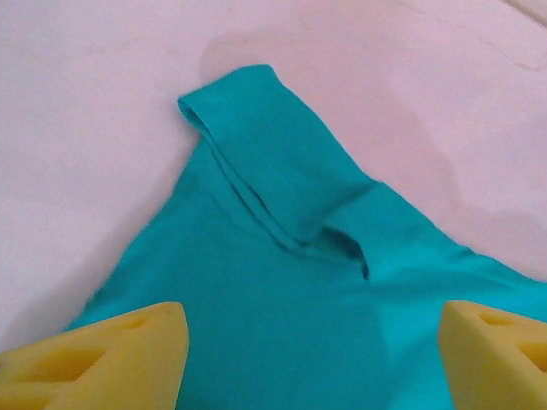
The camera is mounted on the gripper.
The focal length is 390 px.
1. Give the depth of the teal cloth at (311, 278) relative to the camera.
A. 188.8cm
B. 89.0cm
C. 42.0cm
D. 19.8cm
D
